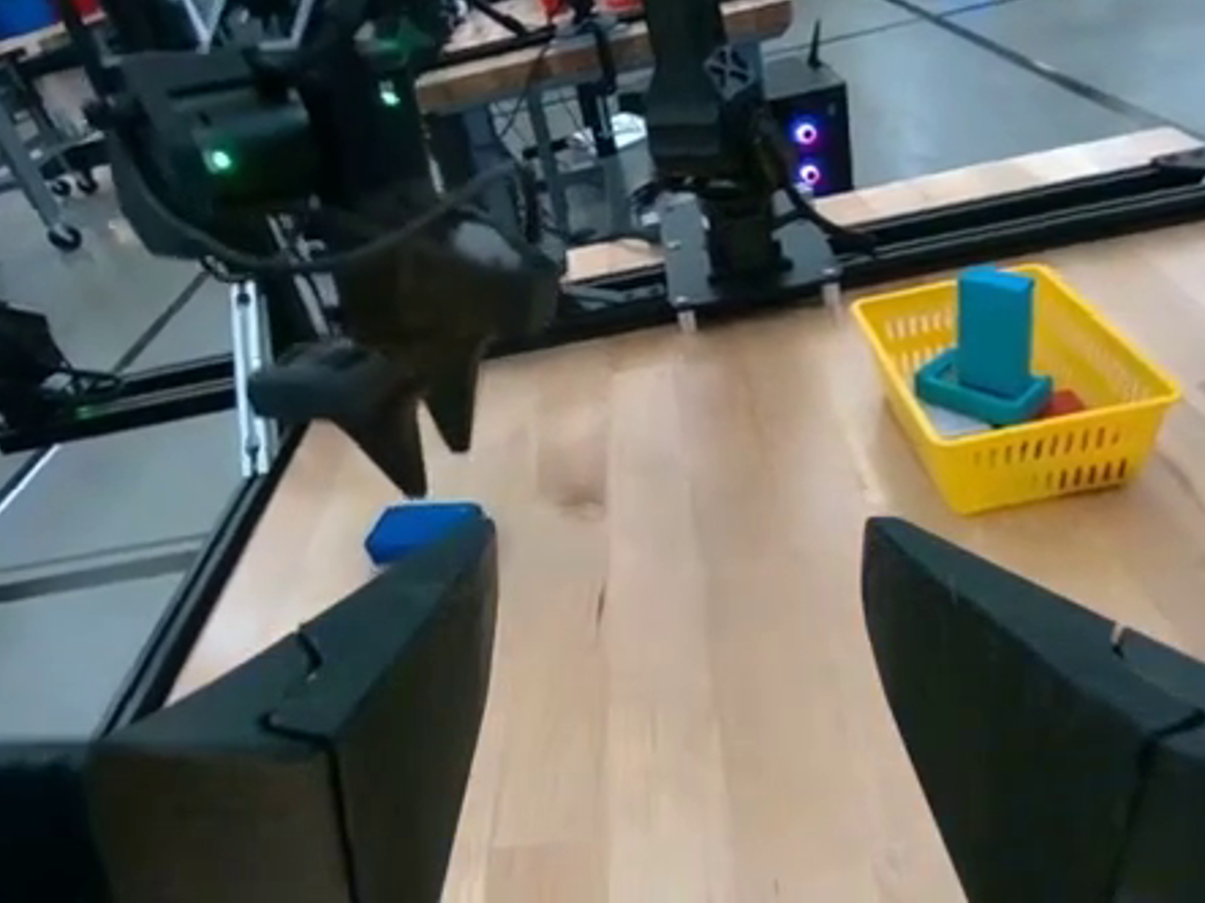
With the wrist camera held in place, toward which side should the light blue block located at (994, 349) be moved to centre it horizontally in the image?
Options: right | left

left

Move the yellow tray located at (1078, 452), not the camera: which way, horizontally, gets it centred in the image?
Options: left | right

left

